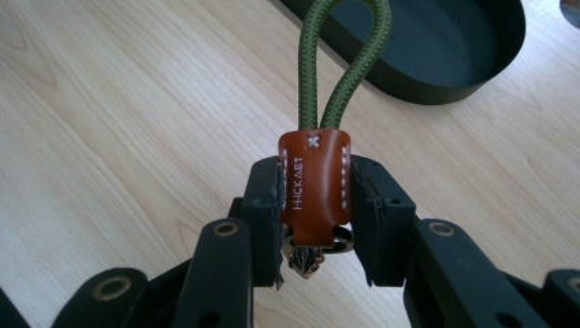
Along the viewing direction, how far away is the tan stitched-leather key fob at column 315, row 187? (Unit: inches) Somewhere near 3.6 in.
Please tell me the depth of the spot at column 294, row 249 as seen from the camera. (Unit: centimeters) Around 9.4 cm.
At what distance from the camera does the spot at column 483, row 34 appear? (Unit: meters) I'd say 0.269 m.
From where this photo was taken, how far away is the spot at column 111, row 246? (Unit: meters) 0.192 m from the camera.
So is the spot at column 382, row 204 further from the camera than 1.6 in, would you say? Yes.
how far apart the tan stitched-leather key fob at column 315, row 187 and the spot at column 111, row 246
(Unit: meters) 0.166 m
